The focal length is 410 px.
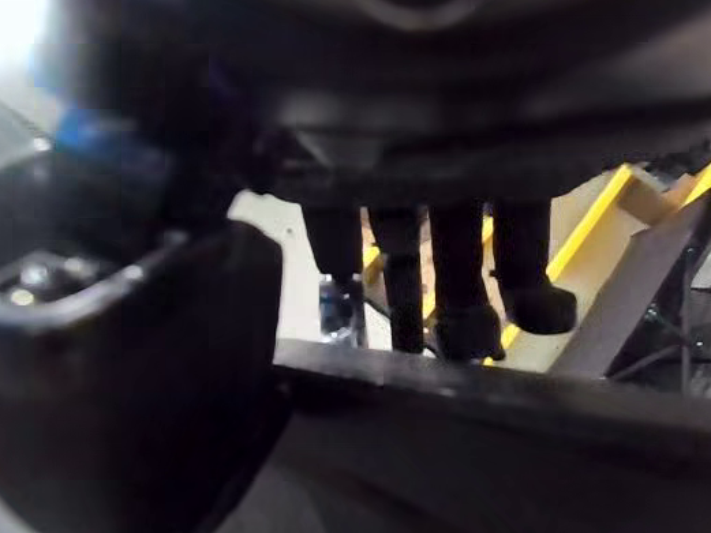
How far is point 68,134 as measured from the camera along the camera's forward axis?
0.06m

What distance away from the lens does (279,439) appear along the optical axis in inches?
2.85

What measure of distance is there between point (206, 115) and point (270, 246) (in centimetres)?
2.0

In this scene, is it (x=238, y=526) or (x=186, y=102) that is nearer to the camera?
(x=186, y=102)

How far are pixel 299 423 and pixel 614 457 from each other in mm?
49

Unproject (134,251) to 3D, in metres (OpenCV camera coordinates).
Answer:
(-0.029, -0.002, 0.058)

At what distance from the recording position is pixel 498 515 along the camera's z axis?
61 millimetres

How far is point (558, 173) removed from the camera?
6.3 centimetres

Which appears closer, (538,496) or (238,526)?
(538,496)

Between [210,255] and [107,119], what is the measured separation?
2.1 centimetres

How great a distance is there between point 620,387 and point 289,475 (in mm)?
57

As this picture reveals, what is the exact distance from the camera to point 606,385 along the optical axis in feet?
0.18

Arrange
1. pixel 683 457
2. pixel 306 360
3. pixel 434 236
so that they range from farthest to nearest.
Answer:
pixel 434 236
pixel 306 360
pixel 683 457

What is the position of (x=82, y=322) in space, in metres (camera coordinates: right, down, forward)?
(-0.032, 0.007, 0.052)

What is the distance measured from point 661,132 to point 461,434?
2.03 inches

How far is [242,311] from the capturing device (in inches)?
2.52

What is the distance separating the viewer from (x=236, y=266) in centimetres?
6.3

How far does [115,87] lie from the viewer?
55 mm

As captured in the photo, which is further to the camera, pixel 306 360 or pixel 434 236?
pixel 434 236

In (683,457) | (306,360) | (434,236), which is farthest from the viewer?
(434,236)

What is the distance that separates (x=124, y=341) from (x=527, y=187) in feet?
0.21

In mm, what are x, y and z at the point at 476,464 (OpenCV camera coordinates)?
(19, 30, 59)

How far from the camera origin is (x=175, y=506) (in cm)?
6.4
